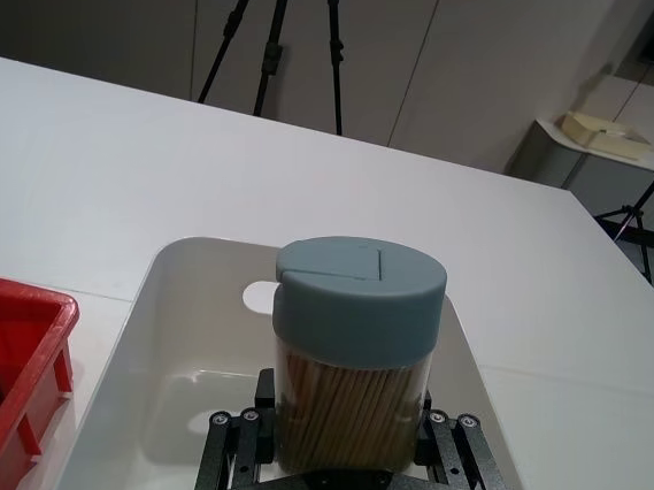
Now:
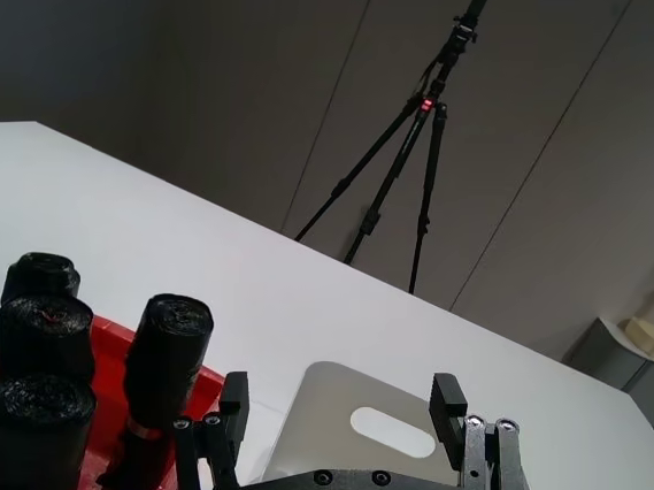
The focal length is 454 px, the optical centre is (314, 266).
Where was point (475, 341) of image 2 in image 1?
[405, 169]
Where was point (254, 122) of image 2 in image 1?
out of view
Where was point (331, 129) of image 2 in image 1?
out of view
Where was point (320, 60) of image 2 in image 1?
out of view
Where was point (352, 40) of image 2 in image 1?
out of view
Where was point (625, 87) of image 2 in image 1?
out of view
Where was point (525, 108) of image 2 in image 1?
out of view
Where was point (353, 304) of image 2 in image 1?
[259, 158]
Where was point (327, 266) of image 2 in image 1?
[223, 120]
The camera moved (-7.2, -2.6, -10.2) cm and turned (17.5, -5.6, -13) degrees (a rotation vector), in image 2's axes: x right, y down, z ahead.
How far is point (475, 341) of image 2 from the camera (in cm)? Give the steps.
Match in image 1: (405, 169)
Lens distortion: small
With the camera's turn undone = (405, 169) rotated by (-17.5, 5.6, 13) degrees = (455, 336)
Shift in x = 455 − 475 = -20 px
Pixels from centre = 455 − 314 = 141 px
Depth = (focal length × move right − pixels from centre × move ahead) ÷ shift = (454 × (-7.2) − 141 × (-10.2)) ÷ (-20) = (-3268.8 − (-1438.2)) ÷ (-20) = -1830.6 ÷ (-20) = 91.5 cm
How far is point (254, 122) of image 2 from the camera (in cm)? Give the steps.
Match in image 1: out of view, so can't triangulate
Estimated depth ≈ 278.2 cm
